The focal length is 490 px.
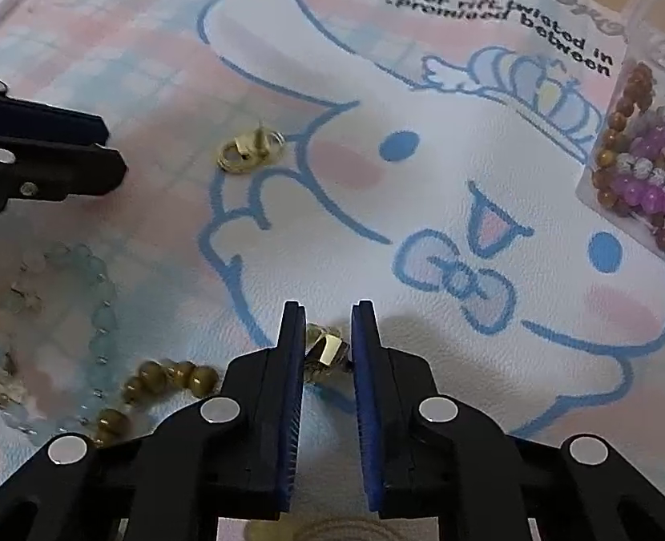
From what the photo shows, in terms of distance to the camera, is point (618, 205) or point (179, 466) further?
point (618, 205)

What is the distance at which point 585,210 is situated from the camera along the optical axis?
16.9 cm

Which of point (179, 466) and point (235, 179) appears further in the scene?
point (235, 179)

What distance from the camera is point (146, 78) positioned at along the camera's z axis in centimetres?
20.9

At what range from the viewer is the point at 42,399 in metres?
0.129

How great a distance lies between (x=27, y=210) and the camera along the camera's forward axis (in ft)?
0.545

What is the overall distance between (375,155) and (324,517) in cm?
12.7

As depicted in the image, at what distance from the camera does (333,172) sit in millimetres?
179

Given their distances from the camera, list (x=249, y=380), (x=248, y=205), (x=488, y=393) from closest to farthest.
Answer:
1. (x=249, y=380)
2. (x=488, y=393)
3. (x=248, y=205)

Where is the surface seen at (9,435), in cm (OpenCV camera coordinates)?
(-9.8, 5.5, 12.2)

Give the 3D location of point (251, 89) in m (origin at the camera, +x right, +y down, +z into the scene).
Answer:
(-0.035, -0.078, 0.203)

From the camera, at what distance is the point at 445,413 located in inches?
3.16

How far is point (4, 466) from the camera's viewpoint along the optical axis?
4.64 inches

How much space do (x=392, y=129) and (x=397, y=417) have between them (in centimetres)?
13.5

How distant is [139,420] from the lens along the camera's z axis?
131mm

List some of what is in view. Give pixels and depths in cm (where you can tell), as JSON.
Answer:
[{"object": "pale blue bead bracelet", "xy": [88, 300]}, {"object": "gold earring", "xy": [326, 350], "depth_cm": 13.1}]

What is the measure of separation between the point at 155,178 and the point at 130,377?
7.9 cm

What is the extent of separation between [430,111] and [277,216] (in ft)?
0.262
